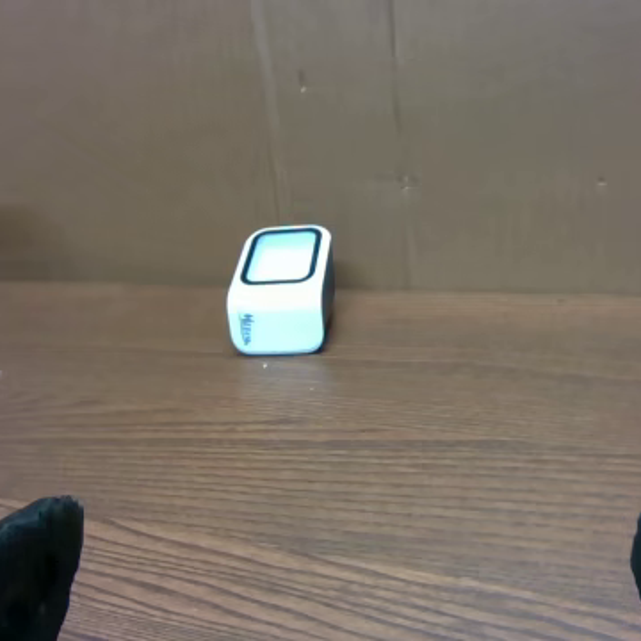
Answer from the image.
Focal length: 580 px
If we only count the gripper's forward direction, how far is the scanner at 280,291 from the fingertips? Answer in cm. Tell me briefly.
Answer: Something like 41.6 centimetres.
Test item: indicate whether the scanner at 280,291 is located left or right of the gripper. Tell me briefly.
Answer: Left, I think.
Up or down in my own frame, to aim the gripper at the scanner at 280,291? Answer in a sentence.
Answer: Move the gripper down.
